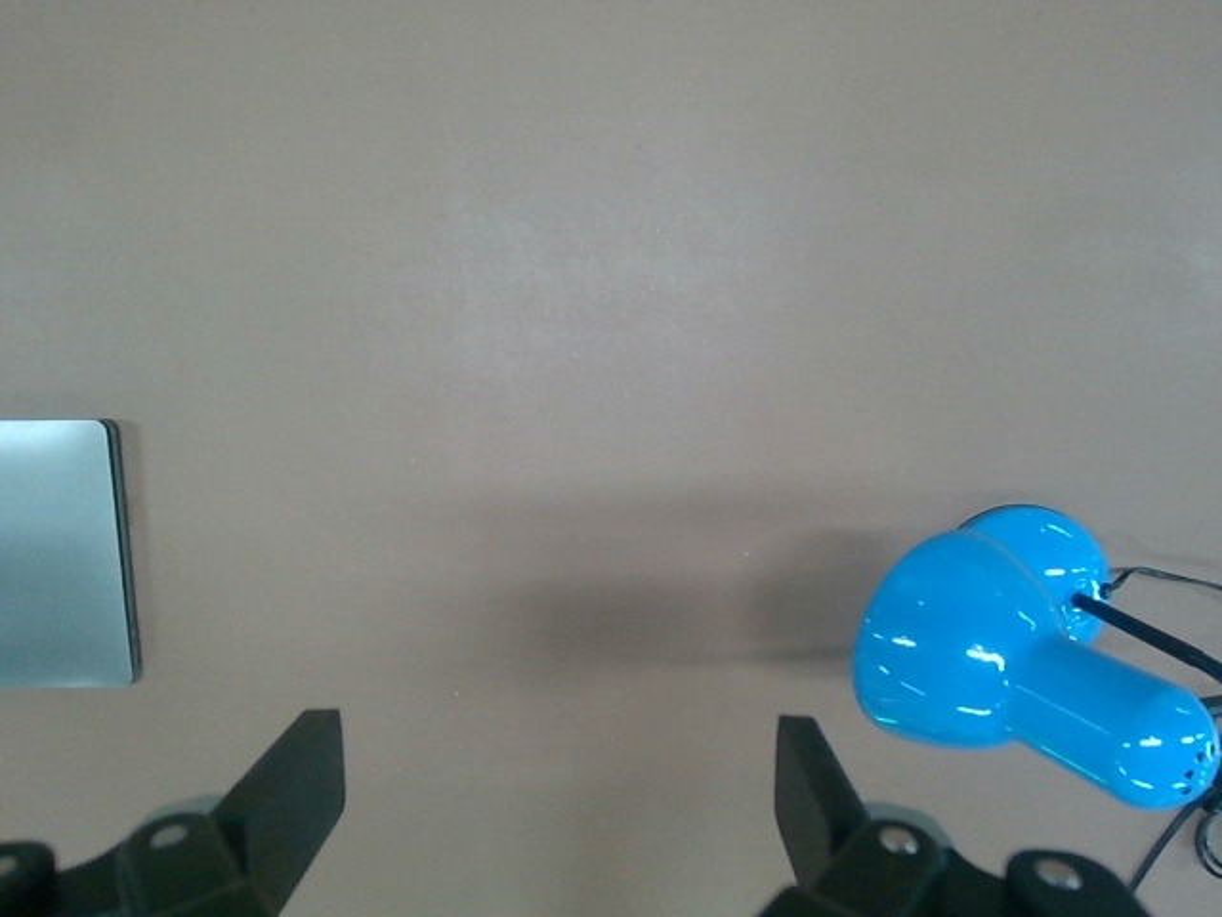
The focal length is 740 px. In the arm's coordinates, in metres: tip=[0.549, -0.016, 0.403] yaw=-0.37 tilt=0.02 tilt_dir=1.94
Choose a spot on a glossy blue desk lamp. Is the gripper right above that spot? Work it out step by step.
Glossy blue desk lamp: at (974, 658)
Going straight down, the gripper lands at: (605, 486)
Offset right in the image ≈ 0.177 m
Offset up in the image ≈ -0.052 m
Image right, in the arm's axes = (cos(yaw), sin(yaw)) = (cos(-0.37), sin(-0.37)) = (0.932, -0.362)
Image up, in the arm's axes = (-sin(yaw), cos(yaw)) = (0.362, 0.932)
Move = offset right × image right + offset up × image up = 0.177 × (0.932, -0.362) + (-0.052) × (0.362, 0.932) = (0.146, -0.113) m
Goal = tip + move = (0.549, -0.016) + (0.146, -0.113) = (0.695, -0.129) m
Distance to move = √(0.146² + (-0.113)²) = 0.185 m
Lined up (within 0.02 m)? 0.185 ≥ 0.02, so no
